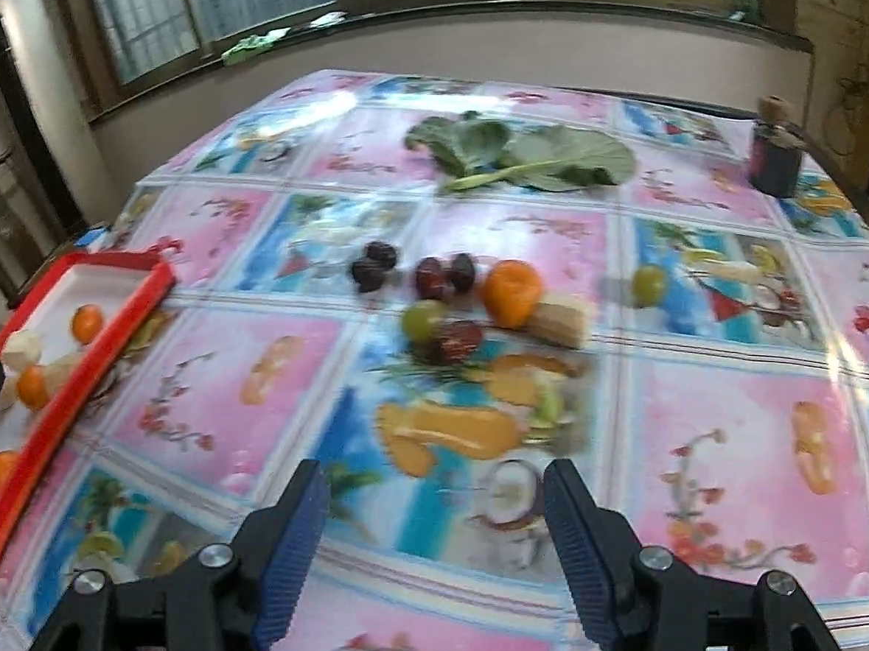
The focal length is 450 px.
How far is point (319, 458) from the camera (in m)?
0.209
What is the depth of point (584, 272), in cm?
27.1
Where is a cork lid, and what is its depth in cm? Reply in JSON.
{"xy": [772, 108], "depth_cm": 27.2}
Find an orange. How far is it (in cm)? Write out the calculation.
Location: (514, 288)
Edge pixels: (493, 321), (527, 263)
Size in pixels = sqrt((527 - 493)**2 + (321 - 263)**2) = 67 px
True size ~ 3.6 cm
Distance = focal length * true size / size in pixels = 450 * 3.6 / 67 = 24.2 cm
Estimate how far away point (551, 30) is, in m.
0.960
